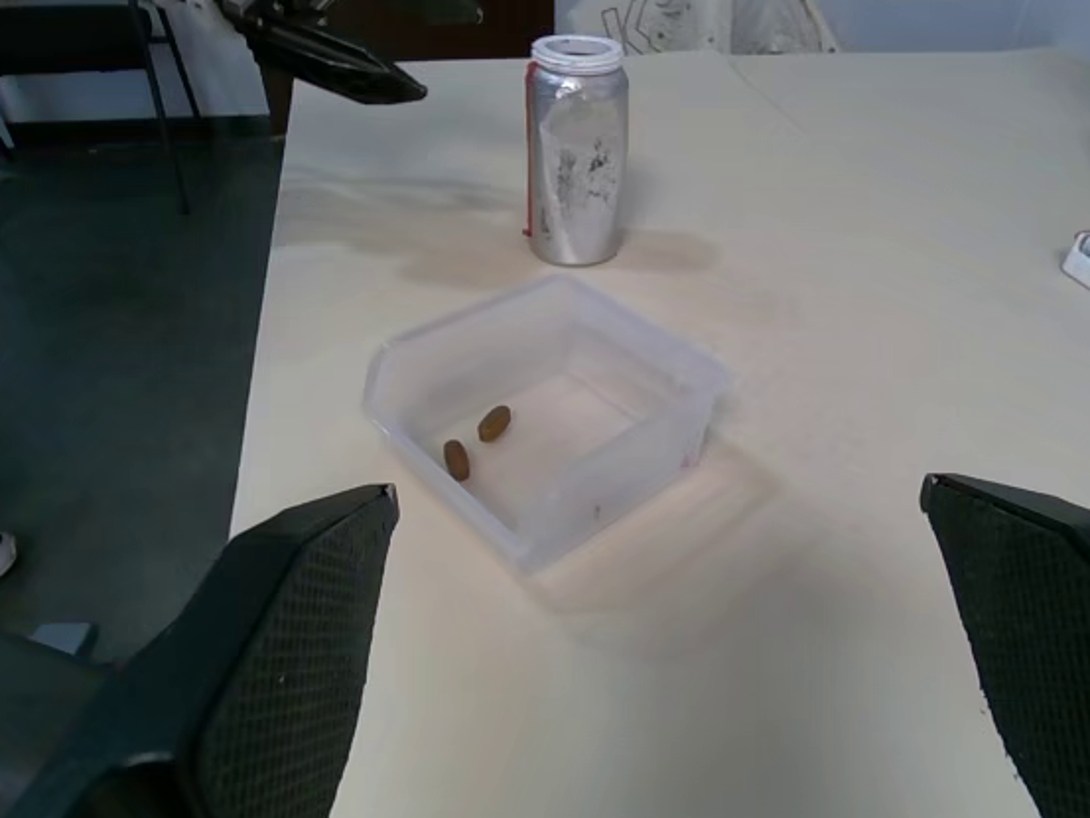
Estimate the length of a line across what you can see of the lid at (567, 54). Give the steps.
True size: about 4.3 cm
Edge pixels: (533, 54), (621, 54)
Apparent size = 621 - 533 = 88 px
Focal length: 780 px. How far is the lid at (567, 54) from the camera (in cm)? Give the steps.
Distance = focal length * true size / apparent size = 780 * 4.3 / 88 = 38.1 cm
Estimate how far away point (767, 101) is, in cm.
65.8
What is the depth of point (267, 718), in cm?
6.5
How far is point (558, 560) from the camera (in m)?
0.277
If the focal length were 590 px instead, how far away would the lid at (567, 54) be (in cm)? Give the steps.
Distance = focal length * true size / apparent size = 590 * 4.3 / 88 = 28.8 cm
